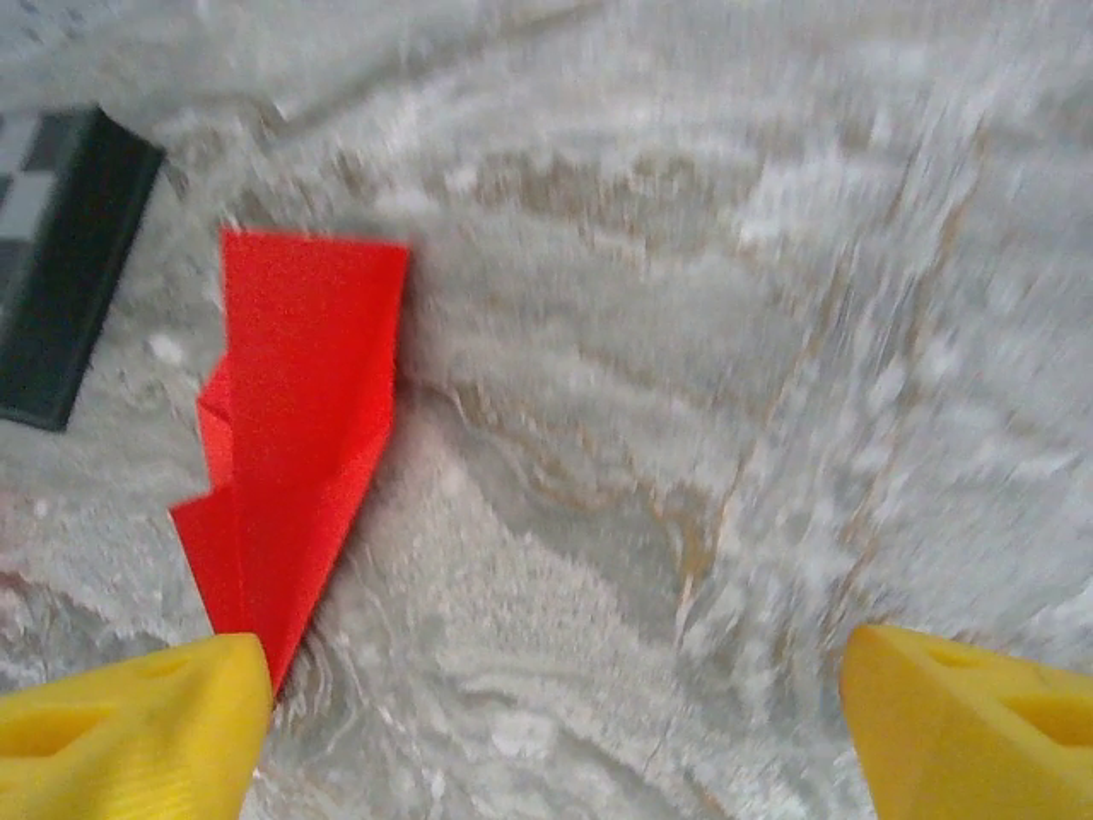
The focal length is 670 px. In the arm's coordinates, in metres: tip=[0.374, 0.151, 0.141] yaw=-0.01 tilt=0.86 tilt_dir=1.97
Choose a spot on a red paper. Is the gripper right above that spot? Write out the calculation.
Red paper: at (298, 402)
Where the gripper would land: (732, 644)
Gap right in the picture ≈ -0.149 m
Gap up in the picture ≈ 0.093 m
Picture right, in the arm's axes = (cos(yaw), sin(yaw)) = (cos(-0.01), sin(-0.01)) = (1.000, -0.010)
Picture up, in the arm's axes = (-sin(yaw), cos(yaw)) = (0.010, 1.000)
Move = gap right × picture right + gap up × picture up = -0.149 × (1.000, -0.010) + 0.093 × (0.010, 1.000) = (-0.148, 0.094) m
Goal = tip + move = (0.374, 0.151) + (-0.148, 0.094) = (0.226, 0.245) m
Length of the move = √((-0.148)² + 0.094²) = 0.175 m
Lined up (within 0.02 m)? 0.175 ≥ 0.02, so no
